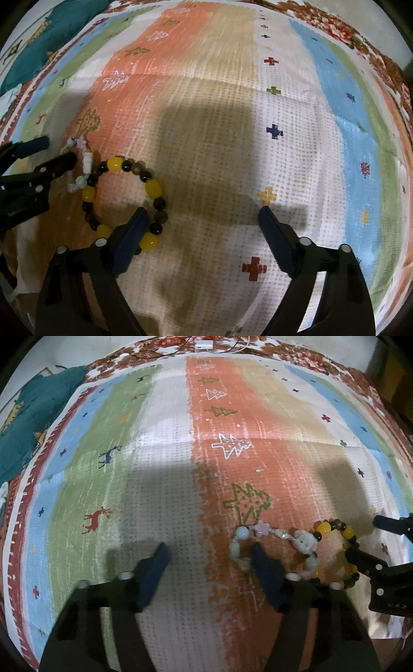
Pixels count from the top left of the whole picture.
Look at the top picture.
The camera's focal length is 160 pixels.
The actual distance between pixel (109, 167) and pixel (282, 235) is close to 133 millimetres.
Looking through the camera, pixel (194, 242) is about 104 millimetres away.
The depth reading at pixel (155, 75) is 154 millimetres.
